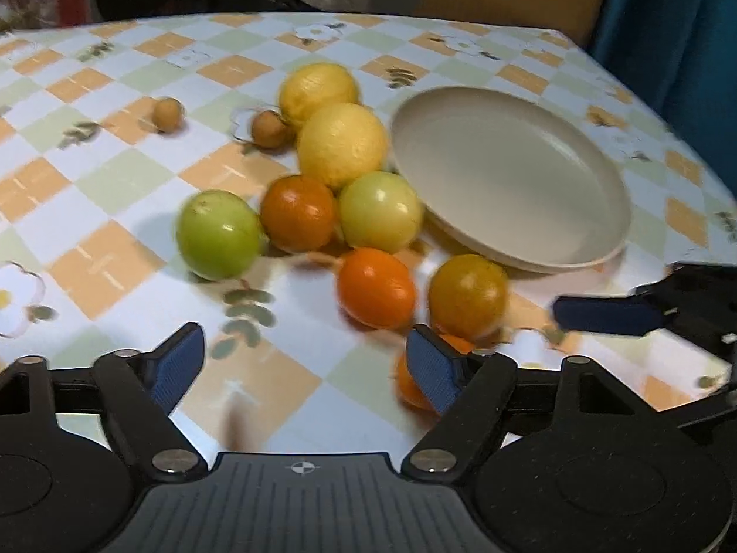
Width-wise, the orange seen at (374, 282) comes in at 0.041 m.
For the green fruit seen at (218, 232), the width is 0.043 m.
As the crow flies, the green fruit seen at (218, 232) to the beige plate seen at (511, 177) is 0.224 m.
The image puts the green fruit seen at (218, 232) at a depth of 0.211 m.
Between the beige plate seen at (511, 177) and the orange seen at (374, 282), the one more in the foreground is the orange.
